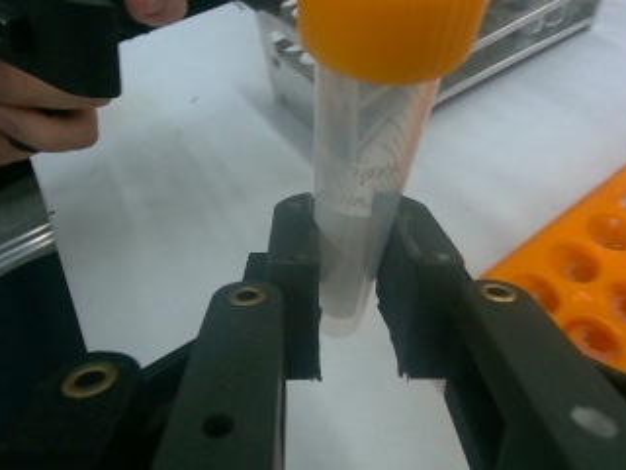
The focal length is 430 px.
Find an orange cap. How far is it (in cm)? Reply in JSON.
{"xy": [388, 42], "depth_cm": 4.9}
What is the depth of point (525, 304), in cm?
7.0
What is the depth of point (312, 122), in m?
0.294
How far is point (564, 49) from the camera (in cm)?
32.8
